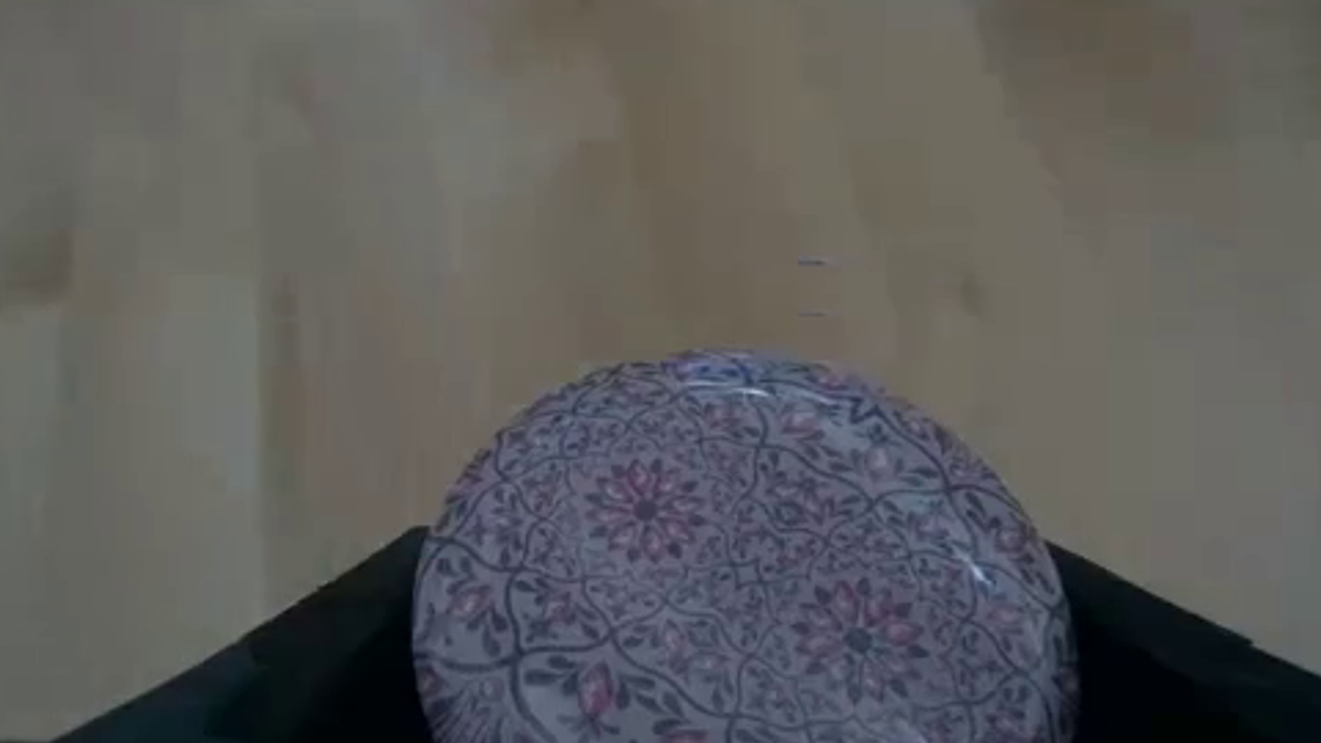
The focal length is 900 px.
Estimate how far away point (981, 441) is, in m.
0.167
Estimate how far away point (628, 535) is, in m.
0.081
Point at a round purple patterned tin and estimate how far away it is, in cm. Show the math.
Position in the image: (747, 645)
Edges: (416, 631), (1069, 631)
Span in pixels = 1069 - 416 = 653 px
Actual span ~ 5.8 cm
Distance = focal length * actual span / span in pixels = 900 * 5.8 / 653 = 8.0 cm
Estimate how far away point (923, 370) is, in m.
0.174
